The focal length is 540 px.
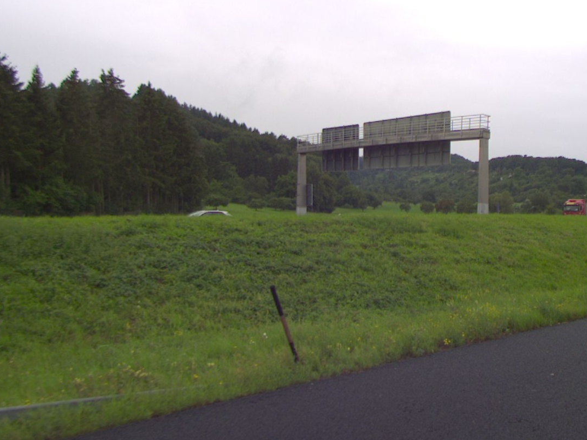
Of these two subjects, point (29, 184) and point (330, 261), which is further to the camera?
point (29, 184)

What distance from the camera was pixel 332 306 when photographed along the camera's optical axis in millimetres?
9474

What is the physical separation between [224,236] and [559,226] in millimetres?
17252

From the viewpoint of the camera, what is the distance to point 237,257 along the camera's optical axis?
11315 millimetres

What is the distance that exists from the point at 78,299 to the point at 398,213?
52.7 feet

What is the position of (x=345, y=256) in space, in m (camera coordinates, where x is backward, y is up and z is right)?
(-12.62, -0.83, 1.23)

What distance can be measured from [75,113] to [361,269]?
64.4m

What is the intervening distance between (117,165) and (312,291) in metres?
69.9

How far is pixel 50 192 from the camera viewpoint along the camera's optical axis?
6306 cm

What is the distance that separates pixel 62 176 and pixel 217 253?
205 ft

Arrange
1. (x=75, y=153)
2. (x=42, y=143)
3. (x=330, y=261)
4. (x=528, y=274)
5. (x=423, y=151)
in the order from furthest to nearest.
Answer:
(x=75, y=153), (x=42, y=143), (x=423, y=151), (x=528, y=274), (x=330, y=261)

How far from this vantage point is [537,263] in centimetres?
1643

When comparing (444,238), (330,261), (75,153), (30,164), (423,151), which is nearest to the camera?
(330,261)

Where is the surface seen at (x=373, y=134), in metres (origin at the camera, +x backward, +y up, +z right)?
(-47.19, 7.20, 7.04)

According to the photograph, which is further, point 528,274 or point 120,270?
point 528,274

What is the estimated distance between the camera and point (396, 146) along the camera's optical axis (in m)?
45.0

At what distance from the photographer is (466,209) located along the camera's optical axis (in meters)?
25.6

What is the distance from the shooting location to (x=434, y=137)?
40755 millimetres

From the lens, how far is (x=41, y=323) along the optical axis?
7493 millimetres

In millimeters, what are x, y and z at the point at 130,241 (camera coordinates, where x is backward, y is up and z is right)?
(-10921, -402, -3176)

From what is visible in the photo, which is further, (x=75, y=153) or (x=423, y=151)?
(x=75, y=153)

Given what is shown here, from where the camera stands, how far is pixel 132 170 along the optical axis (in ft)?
253

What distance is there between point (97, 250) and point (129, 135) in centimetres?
6949
